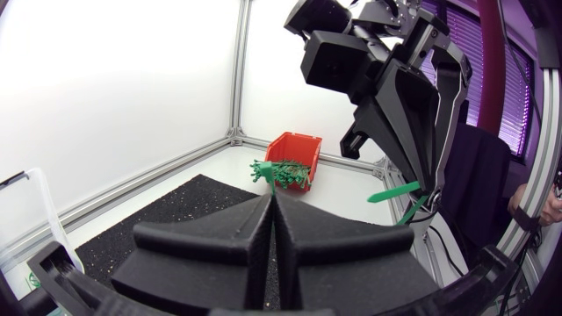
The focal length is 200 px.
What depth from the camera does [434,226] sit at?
0.38m

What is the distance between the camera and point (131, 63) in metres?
0.40

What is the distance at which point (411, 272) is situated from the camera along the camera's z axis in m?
0.03

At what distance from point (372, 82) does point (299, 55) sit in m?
0.71

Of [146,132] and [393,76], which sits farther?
[146,132]

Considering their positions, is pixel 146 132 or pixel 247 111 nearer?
pixel 146 132

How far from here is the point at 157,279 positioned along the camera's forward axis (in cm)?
2.8

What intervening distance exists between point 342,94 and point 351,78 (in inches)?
25.47

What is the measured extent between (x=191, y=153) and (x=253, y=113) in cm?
35.0

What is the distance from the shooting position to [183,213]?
40.8cm

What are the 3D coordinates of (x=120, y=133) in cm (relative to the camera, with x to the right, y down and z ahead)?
(-40.7, -2.5, 41.9)

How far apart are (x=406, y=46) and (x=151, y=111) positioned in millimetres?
608

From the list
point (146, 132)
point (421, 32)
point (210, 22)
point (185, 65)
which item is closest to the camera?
point (421, 32)

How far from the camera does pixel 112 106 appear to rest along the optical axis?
37.9 cm

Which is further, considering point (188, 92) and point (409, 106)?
point (188, 92)

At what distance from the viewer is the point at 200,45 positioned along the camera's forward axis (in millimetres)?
622

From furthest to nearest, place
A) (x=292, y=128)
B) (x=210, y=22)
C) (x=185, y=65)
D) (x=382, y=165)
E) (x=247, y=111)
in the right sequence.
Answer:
1. (x=247, y=111)
2. (x=292, y=128)
3. (x=382, y=165)
4. (x=210, y=22)
5. (x=185, y=65)

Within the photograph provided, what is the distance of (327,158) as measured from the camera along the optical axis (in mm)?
817

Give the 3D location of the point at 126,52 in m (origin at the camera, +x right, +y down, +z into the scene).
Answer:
(-0.376, -0.235, 0.371)

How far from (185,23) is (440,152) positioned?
70.8 cm

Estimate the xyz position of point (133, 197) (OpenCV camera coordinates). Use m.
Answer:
(-0.387, 0.150, 0.443)

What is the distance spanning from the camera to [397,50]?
11.4 cm

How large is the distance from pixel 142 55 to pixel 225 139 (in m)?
0.54
